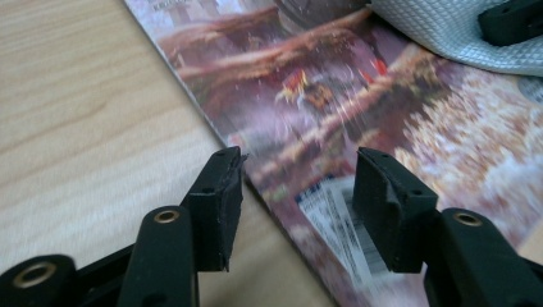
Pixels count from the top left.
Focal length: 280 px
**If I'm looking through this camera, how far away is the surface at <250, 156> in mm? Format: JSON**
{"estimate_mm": 114}

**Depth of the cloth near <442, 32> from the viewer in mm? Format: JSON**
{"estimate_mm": 147}

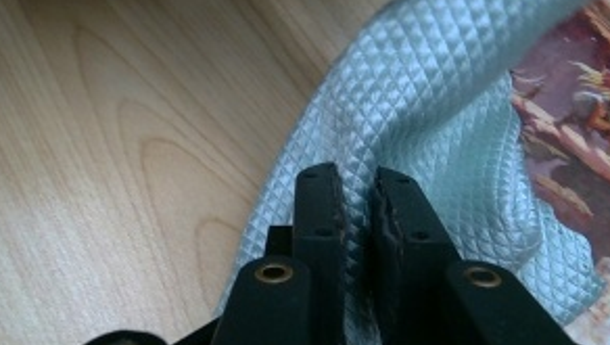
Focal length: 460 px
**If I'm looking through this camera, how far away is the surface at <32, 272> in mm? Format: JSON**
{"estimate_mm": 115}

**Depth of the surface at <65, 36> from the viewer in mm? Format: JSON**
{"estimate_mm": 141}

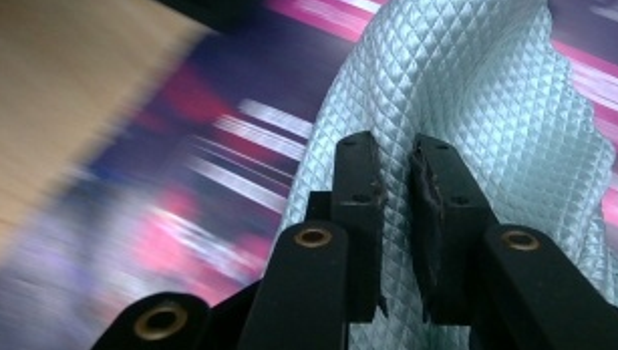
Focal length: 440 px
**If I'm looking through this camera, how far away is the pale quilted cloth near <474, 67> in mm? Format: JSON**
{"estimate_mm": 89}

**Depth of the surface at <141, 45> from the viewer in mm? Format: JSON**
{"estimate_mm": 145}

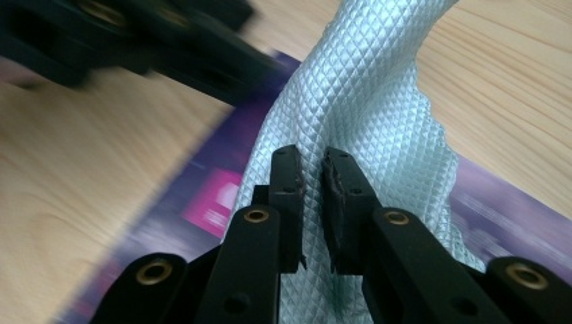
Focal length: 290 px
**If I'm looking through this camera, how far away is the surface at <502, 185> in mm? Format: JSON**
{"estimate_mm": 120}

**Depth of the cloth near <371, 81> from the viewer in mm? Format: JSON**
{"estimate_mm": 88}

